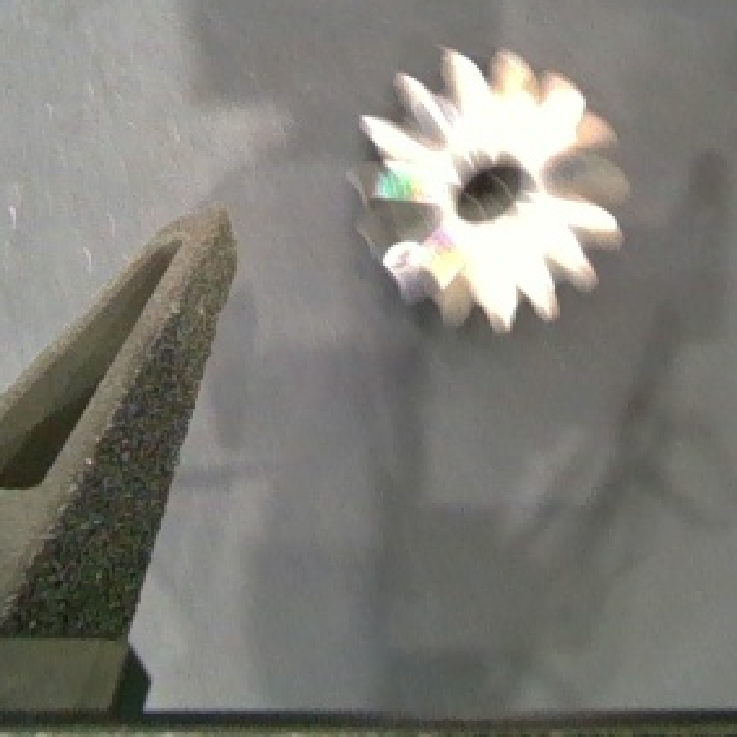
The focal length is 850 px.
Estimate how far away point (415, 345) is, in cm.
19.7
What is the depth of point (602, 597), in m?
0.23
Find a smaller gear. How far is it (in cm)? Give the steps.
Location: (488, 191)
Edges: (398, 75), (559, 277)
Size in the image = √((559 - 398)² + (277 - 75)²) = 258 px
True size ≈ 5.0 cm
Distance from the camera = focal length · true size / size in the image = 850 · 5.0 / 258 = 16.5 cm
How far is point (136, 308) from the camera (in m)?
0.10
